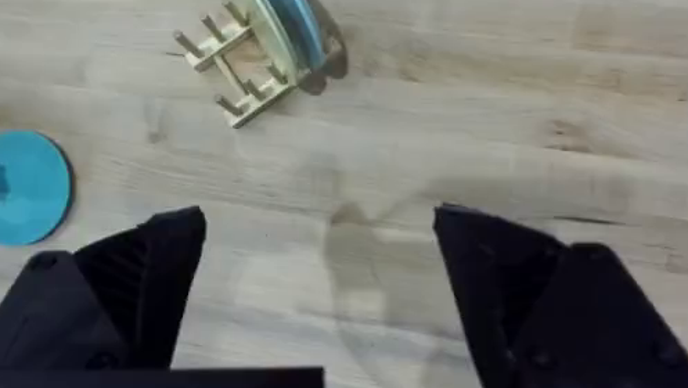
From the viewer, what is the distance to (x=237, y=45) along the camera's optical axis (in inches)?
18.78

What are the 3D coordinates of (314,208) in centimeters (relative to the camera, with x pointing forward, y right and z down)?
(47.1, -2.8, 1.3)

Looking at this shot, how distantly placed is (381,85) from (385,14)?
0.067 m

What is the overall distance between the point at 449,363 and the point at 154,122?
35.6cm

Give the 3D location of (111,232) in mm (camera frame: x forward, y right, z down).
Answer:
(486, -228, 37)

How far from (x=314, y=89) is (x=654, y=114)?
297 mm

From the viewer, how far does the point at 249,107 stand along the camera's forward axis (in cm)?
46.6

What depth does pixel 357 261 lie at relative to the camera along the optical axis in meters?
0.467

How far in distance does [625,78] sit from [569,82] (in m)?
0.046

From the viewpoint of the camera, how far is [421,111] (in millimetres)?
466

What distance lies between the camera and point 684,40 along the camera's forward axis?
451 millimetres

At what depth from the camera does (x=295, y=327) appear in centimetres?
46.9

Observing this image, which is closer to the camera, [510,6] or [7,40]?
[510,6]

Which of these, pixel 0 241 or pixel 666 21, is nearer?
pixel 666 21

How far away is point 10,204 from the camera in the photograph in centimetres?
49.2

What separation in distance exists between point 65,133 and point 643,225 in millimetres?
544

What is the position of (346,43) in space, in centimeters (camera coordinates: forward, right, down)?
(47.3, 0.2, -14.1)

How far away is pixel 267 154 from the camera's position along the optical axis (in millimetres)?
476

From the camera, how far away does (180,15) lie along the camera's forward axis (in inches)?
19.17

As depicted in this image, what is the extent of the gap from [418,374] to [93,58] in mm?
436

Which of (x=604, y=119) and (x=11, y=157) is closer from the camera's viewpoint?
(x=604, y=119)
